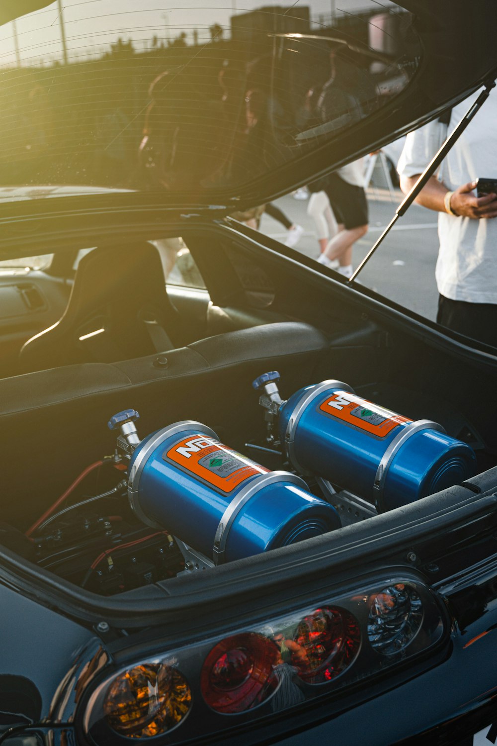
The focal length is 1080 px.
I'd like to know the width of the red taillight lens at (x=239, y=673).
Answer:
10.8 cm.
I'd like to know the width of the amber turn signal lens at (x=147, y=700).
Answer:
10.4 cm.
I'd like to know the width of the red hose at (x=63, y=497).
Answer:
0.9 cm.
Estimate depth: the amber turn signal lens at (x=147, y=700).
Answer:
128.3 cm.
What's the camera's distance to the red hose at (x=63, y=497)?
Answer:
174.6 cm.
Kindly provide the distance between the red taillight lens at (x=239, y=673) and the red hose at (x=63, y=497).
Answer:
53.7 cm.
